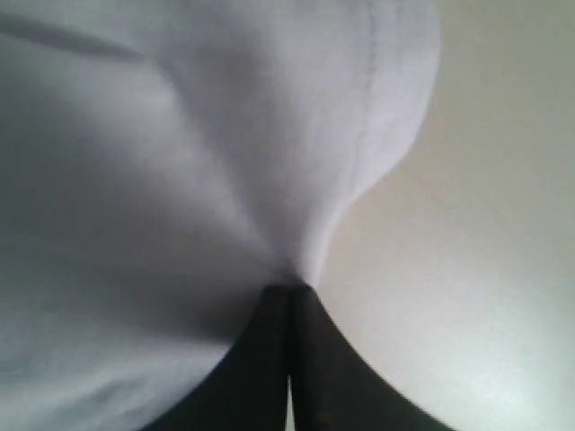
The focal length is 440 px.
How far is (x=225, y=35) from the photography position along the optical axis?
0.345 feet

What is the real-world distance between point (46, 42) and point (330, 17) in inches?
2.54

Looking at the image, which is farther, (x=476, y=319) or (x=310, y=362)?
(x=476, y=319)

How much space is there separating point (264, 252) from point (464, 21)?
0.082 metres

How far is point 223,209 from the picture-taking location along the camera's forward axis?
0.117m

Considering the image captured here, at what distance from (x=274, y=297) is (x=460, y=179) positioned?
0.068 m

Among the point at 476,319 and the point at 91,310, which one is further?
the point at 476,319

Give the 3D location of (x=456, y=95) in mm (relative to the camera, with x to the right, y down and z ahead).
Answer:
(48, -29, 125)

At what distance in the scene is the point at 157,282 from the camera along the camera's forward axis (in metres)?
0.115

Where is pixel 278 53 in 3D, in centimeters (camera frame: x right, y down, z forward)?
(-0.2, -3.6, 11.0)

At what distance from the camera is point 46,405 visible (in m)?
0.113

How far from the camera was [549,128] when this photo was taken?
140 mm

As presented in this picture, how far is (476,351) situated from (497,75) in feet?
0.304

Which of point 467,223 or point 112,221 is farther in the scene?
point 467,223

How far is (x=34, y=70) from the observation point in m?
0.095

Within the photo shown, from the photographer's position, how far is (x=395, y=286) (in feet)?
0.447

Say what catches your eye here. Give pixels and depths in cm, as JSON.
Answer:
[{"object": "shirt", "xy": [305, 135], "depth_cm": 11.8}, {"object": "cloth", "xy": [180, 162], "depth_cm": 11.2}]

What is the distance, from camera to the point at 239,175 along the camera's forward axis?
0.117 m
